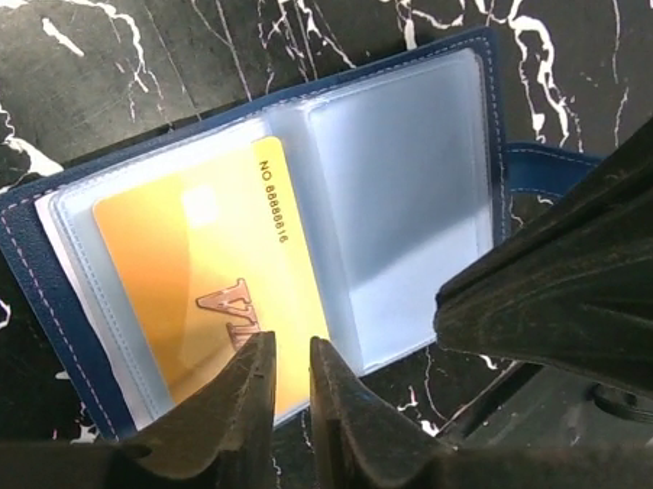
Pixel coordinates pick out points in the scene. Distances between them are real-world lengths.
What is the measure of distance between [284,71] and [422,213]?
0.064 meters

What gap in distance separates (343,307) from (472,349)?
0.048 metres

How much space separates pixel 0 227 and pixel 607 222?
0.444ft

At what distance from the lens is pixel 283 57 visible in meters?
0.166

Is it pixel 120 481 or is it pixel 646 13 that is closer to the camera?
pixel 120 481

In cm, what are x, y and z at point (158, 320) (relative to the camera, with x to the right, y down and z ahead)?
(-4.6, 2.1, 15.2)

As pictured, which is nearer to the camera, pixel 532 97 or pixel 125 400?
pixel 125 400

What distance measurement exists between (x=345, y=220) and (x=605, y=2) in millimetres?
152

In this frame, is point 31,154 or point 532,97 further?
point 532,97

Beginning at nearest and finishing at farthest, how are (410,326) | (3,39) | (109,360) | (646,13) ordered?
(3,39)
(109,360)
(410,326)
(646,13)

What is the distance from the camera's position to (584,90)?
0.244 meters

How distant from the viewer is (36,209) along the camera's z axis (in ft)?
0.431

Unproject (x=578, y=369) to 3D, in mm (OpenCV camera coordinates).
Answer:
(63, 31, 143)

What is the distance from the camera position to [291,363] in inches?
7.13

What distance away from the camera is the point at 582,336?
5.46 inches

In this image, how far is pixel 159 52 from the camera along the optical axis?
5.77 inches

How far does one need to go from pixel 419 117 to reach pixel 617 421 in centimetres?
26.2

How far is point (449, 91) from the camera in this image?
18.4 cm

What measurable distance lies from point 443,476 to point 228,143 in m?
0.130

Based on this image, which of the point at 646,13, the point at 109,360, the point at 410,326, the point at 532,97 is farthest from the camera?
the point at 646,13

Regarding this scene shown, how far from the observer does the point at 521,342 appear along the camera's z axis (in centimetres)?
14.6

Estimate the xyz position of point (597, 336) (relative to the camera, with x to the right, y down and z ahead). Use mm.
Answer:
(65, 22, 137)

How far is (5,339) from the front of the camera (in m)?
0.140
